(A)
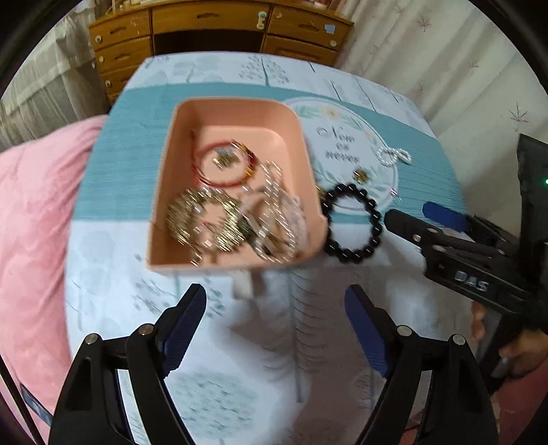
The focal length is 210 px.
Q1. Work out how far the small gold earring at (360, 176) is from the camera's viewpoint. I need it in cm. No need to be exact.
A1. 24 centimeters

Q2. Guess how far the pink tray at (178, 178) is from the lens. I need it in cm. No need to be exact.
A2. 18 centimeters

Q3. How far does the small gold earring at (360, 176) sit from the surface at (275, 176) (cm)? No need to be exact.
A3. 11 centimeters

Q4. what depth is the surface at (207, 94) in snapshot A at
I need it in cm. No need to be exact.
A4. 24 centimeters

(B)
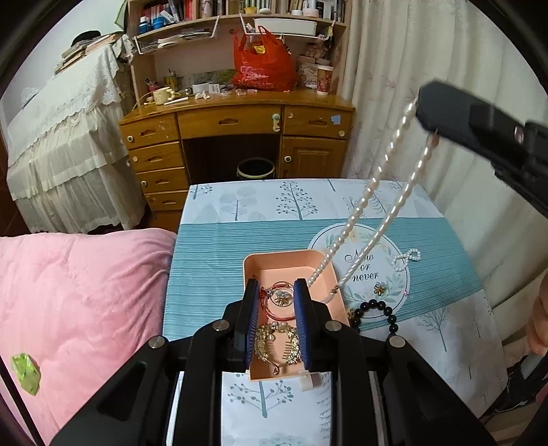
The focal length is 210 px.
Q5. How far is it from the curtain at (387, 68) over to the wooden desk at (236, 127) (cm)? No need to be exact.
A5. 70 centimeters

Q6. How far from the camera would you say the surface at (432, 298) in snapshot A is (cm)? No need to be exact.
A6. 22 centimeters

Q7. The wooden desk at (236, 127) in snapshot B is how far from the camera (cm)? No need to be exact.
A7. 87 centimeters

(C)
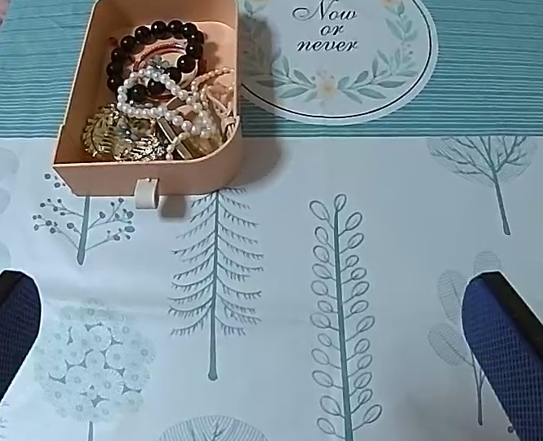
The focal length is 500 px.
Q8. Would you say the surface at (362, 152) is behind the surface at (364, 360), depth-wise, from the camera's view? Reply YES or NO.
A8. YES

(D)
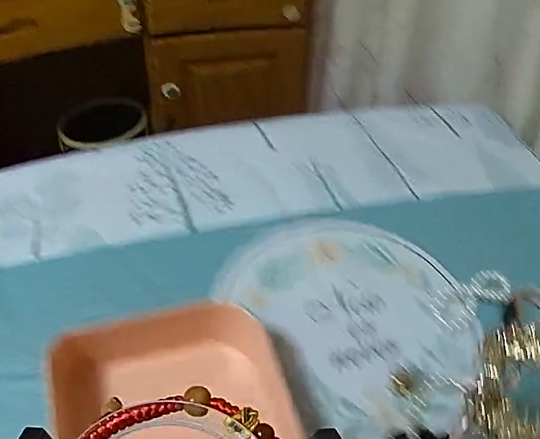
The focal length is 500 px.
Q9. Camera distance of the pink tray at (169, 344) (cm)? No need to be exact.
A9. 30 centimeters

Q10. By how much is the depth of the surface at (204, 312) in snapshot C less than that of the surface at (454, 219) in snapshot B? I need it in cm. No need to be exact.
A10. 7 centimeters

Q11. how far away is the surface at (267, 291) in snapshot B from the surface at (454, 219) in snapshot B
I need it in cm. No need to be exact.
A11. 52 centimeters

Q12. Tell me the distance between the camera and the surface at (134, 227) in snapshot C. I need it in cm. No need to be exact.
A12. 36 centimeters

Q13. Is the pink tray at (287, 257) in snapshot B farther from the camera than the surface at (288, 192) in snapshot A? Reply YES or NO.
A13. YES

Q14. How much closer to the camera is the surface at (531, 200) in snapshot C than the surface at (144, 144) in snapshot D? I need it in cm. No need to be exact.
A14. 12 centimeters

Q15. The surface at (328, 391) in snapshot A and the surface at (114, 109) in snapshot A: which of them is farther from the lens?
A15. the surface at (114, 109) in snapshot A

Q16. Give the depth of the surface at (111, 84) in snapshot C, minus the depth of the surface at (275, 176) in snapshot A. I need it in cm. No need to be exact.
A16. 17 centimeters

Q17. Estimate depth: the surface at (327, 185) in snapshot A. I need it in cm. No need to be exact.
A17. 23 centimeters

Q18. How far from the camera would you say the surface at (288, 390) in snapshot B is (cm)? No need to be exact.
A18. 22 centimeters

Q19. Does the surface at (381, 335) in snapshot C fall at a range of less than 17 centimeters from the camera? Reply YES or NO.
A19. NO

